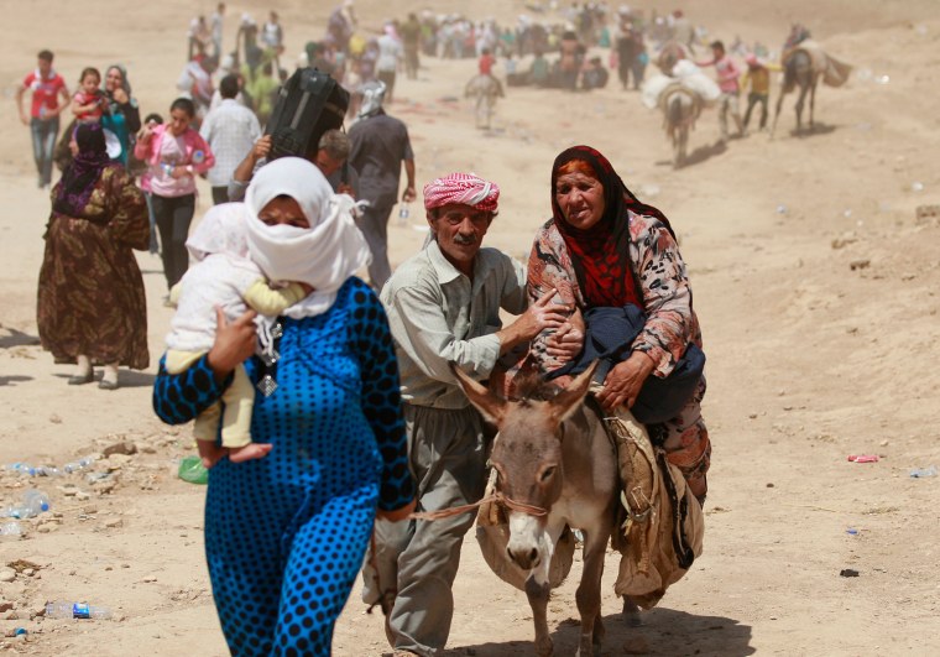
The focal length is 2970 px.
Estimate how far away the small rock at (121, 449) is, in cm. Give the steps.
Edges: (102, 450), (137, 448)
Physical size ≈ 20.7 cm
Size in the image = √((137 - 102)² + (450 - 448)²) = 35 px
Distance = focal length · physical size / size in the image = 2970 · 20.7 / 35 = 1756.5 cm
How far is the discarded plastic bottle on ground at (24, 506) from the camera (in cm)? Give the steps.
Edges: (0, 517), (47, 496)
Physical size ≈ 27.6 cm
Size in the image = √((47 - 0)² + (517 - 496)²) = 51 px
Distance = focal length · physical size / size in the image = 2970 · 27.6 / 51 = 1607.3 cm
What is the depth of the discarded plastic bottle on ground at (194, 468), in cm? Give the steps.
Edges: (177, 471), (208, 471)
Physical size ≈ 17.6 cm
Size in the image = 208 - 177 = 31 px
Distance = focal length · physical size / size in the image = 2970 · 17.6 / 31 = 1686.2 cm
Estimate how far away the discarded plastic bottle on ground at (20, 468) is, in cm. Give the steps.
Edges: (5, 466), (35, 471)
Physical size ≈ 17.6 cm
Size in the image = √((35 - 5)² + (471 - 466)²) = 30 px
Distance = focal length · physical size / size in the image = 2970 · 17.6 / 30 = 1742.4 cm
